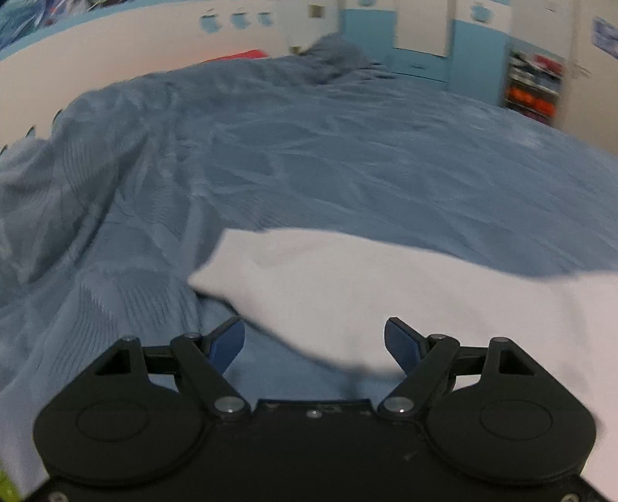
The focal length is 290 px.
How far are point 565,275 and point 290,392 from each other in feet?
1.02

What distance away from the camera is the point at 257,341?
0.19 m

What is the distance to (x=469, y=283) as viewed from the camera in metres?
0.23

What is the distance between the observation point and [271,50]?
102.5 centimetres

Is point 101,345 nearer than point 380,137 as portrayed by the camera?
Yes

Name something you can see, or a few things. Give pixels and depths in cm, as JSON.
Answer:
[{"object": "bedspread", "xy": [270, 155], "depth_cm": 39.4}]

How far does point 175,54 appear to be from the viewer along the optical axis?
0.66 metres

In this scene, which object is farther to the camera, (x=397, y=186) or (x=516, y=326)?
(x=397, y=186)

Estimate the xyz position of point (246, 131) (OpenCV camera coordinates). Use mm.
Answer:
(-120, -209, 447)

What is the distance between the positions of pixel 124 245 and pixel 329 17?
69.91 inches

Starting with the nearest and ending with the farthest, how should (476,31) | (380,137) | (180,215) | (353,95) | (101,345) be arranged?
(101,345) < (180,215) < (380,137) < (353,95) < (476,31)

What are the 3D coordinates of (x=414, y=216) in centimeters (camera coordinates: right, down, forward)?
(10.6, -4.3, 30.6)

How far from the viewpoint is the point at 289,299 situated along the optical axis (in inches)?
8.37

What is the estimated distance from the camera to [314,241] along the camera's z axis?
260 mm

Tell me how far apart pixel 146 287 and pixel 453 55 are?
1925mm

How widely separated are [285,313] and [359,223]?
0.435 ft

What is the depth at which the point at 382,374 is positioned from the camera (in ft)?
0.58

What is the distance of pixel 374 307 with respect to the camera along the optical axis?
21.4 cm
